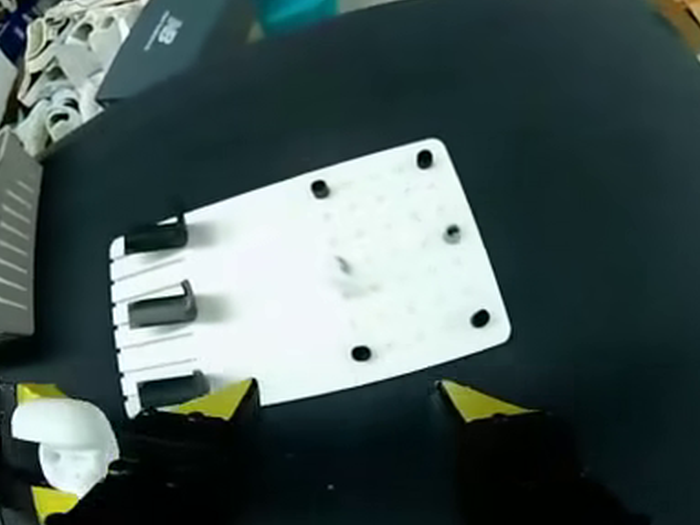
[request] I want to know how far the spot at [450, 183] is from the camera. Report lengths in cm. Number only.
[reply] 27.1
[request] I want to know how far the spot at [541, 348] is from the camera. Report lengths in cm. Number only.
[reply] 23.9
[request] I want to know how far the spot at [229, 99] is from the camera. Report lengths in cm. Number only.
[reply] 33.2
[request] I want to know how far the spot at [84, 85] is from the camera. Report lengths in cm. Number only.
[reply] 66.4
[request] I want to know how far the spot at [574, 28] is from the camera. Report lengths in cm. Number only.
[reply] 30.3
[request] I want to know how far the spot at [159, 269] is from the camera. Report lengths in cm. Number only.
[reply] 28.8
